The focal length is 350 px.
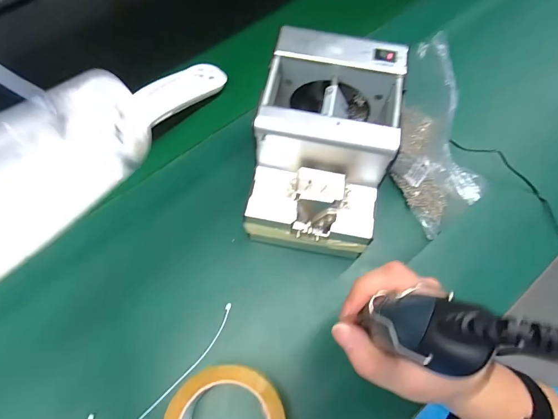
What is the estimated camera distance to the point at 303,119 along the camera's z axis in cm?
29.9

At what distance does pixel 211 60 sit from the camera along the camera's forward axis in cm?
50.1

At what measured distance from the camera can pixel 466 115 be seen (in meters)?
0.575

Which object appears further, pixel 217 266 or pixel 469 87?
pixel 469 87

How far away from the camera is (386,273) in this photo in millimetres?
223

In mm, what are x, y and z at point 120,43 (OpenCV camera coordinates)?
(-565, -593, 1255)

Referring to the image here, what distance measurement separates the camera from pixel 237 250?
448mm

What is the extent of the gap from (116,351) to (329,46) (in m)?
0.393

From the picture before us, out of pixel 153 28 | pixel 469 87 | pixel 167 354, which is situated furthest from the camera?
pixel 153 28

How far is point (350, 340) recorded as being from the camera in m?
0.223

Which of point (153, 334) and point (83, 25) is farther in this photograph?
point (83, 25)

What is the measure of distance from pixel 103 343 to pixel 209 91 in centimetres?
33.3

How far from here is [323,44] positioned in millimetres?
328

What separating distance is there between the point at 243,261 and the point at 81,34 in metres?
1.137

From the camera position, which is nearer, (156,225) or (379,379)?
(379,379)

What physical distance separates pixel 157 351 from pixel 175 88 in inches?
12.71

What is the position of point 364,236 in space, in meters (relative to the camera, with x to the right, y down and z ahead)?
(0.081, 0.025, 0.328)

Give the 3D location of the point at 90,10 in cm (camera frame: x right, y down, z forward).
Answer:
(-60.7, -64.3, 113.5)

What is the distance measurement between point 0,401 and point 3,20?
0.559 m

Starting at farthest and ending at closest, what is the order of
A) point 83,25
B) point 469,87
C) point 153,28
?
1. point 153,28
2. point 83,25
3. point 469,87

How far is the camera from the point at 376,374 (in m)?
0.219

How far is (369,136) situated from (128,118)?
18.7 centimetres

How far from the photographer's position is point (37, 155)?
0.197m
